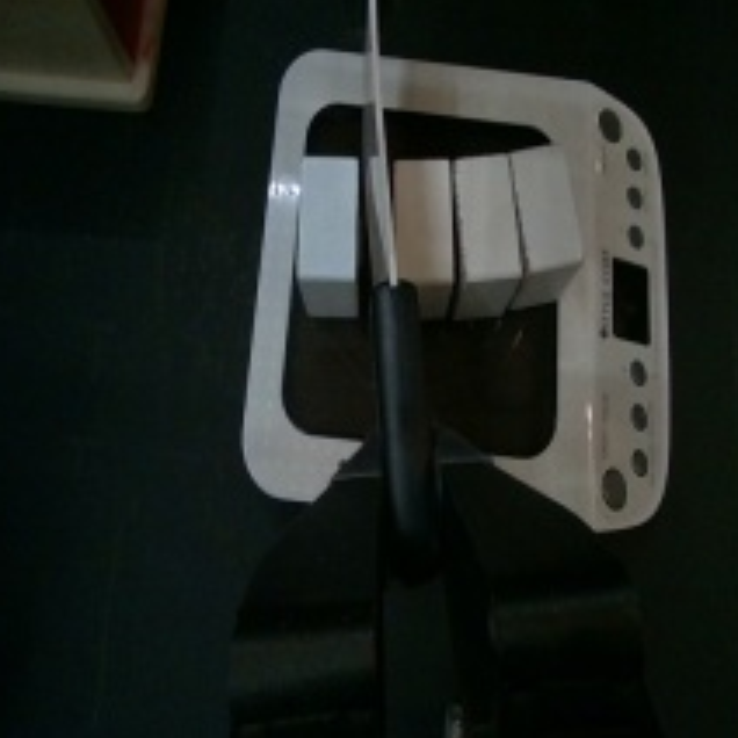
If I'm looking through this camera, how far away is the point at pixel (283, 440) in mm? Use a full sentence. Seen from the camera, the point at pixel (283, 440) lies at a depth of 209 millimetres.
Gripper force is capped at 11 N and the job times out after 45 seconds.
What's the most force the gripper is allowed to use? 11 N
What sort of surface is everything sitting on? A dark, plain surface.
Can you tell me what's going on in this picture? A dark gripper holds a knife over a row of white blocks on a white-framed device with a button panel.
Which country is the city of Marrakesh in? Morocco
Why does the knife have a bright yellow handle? It's not yellow; the handle is black.
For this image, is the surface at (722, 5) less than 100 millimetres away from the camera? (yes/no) no
